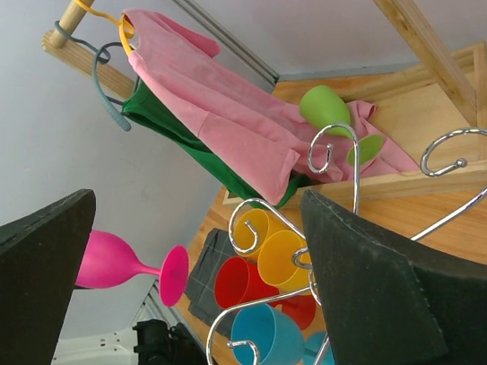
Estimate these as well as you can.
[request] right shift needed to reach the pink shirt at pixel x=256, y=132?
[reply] yep
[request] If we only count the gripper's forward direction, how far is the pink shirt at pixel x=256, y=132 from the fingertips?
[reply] 311 millimeters
